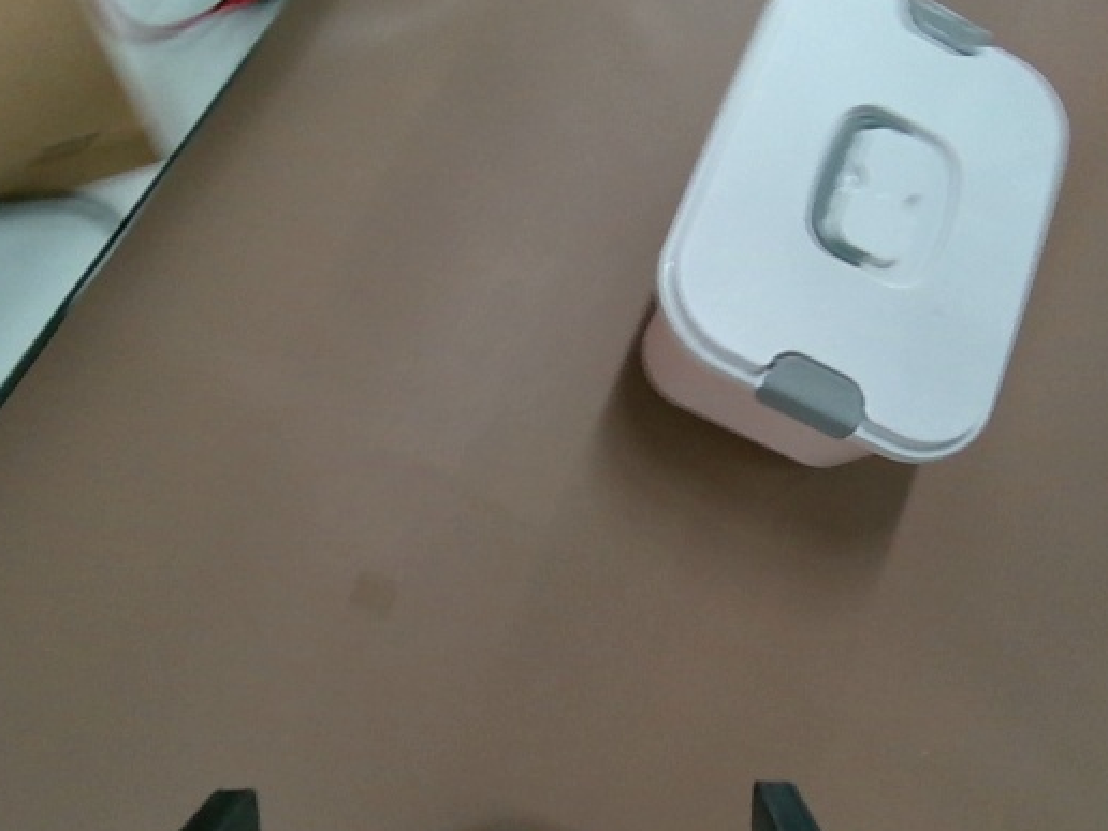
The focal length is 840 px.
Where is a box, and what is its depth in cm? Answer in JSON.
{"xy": [853, 245], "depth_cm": 53.5}
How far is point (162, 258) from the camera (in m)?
0.613
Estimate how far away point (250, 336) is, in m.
0.612
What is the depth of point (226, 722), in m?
0.554
